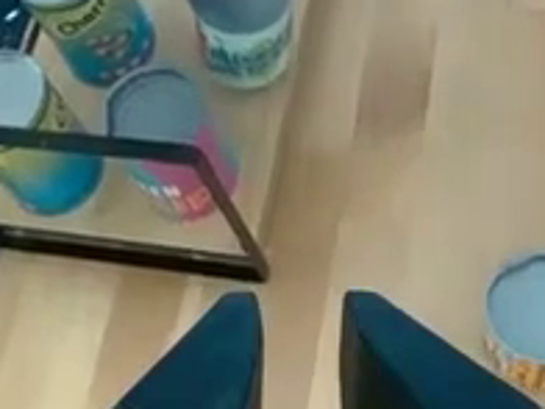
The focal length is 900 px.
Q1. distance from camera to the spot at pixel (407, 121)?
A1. Estimated at 0.625 metres.

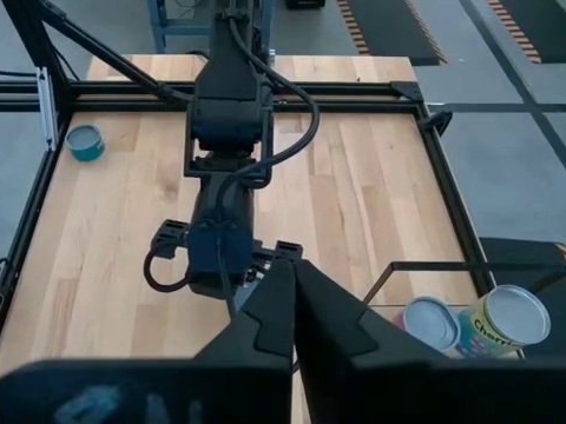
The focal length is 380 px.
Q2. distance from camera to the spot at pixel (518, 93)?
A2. Estimated at 2.255 metres.

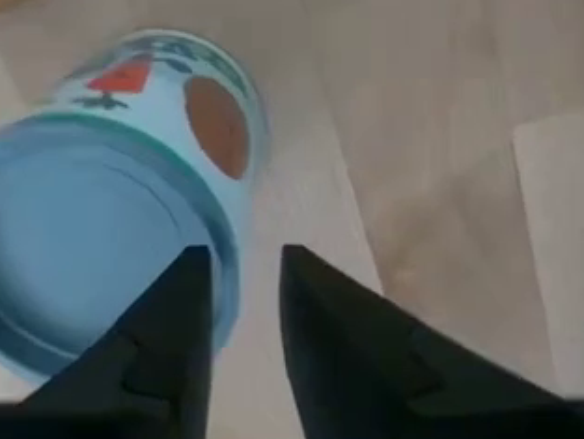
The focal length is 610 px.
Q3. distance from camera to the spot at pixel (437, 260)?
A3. Estimated at 0.206 metres.

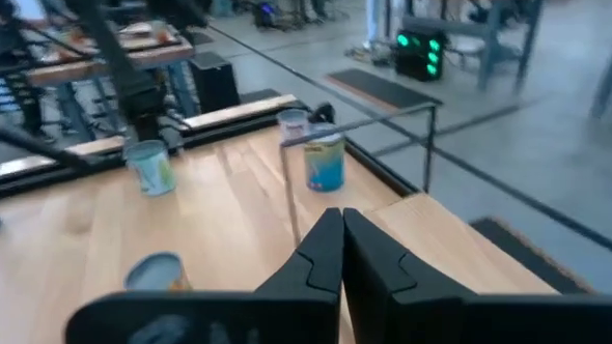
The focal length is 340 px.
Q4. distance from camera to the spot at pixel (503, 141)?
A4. Estimated at 2.335 metres.

